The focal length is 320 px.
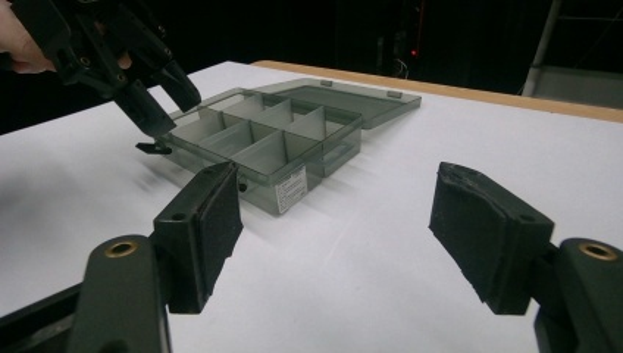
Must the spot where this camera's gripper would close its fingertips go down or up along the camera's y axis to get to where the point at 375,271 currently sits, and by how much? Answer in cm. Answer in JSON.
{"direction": "down", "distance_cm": 5.5}

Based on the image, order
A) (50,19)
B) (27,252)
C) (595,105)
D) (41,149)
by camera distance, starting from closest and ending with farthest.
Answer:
1. (50,19)
2. (27,252)
3. (41,149)
4. (595,105)

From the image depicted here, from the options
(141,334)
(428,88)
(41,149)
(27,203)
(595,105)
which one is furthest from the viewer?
(595,105)

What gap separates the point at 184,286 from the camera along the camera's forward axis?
0.239 ft

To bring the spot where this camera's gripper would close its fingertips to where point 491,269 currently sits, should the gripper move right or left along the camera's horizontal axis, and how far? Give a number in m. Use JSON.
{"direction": "right", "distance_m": 0.034}

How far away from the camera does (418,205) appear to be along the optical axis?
256 mm

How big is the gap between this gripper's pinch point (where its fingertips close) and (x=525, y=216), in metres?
0.058

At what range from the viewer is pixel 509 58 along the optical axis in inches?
56.74

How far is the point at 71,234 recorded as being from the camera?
0.870 ft

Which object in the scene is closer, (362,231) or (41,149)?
(362,231)

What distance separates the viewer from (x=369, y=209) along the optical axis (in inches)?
10.11

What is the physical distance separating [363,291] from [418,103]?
28.8 centimetres

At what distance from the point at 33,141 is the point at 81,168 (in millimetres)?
138

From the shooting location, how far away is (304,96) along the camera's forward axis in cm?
47.3

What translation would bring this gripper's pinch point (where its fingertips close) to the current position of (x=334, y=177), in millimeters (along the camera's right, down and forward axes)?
(13, -6, 186)

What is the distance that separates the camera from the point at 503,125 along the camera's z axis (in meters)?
0.353

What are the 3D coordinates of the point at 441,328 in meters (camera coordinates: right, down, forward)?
(0.070, 0.082, 0.171)

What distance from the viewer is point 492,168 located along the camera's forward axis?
290mm

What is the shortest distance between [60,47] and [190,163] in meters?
0.147

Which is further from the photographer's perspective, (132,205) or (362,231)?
(132,205)

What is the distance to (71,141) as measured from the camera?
42.0cm

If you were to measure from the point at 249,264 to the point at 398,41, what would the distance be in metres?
1.895

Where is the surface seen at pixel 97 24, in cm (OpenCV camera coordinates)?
(-15.9, -11.3, 23.6)

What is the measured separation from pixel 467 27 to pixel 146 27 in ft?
5.180

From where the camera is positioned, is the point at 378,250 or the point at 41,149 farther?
the point at 41,149

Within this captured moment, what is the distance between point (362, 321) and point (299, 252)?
6.6cm

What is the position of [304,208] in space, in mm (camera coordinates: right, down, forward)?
(-5, 26, 265)
